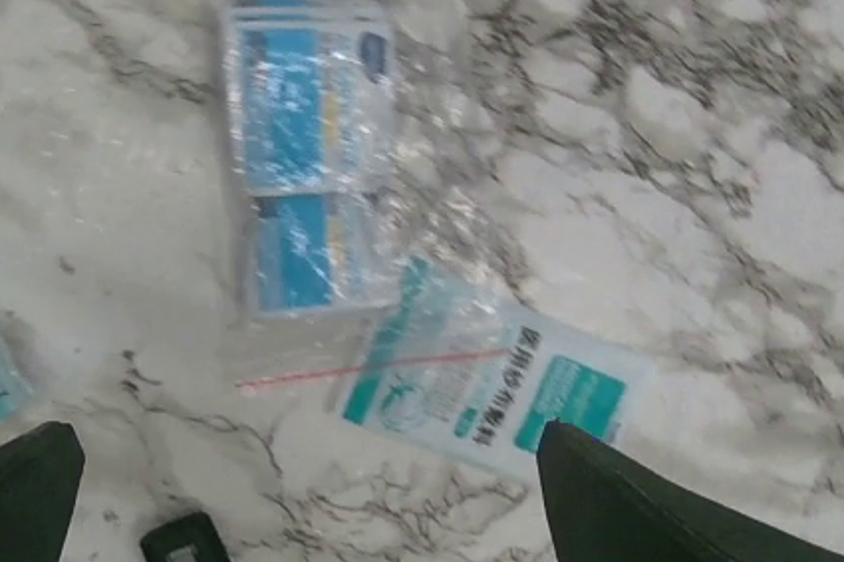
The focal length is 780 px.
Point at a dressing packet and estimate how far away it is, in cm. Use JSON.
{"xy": [467, 372], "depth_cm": 26.7}
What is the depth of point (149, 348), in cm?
24.8
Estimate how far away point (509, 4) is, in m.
0.25
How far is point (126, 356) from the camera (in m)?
0.25
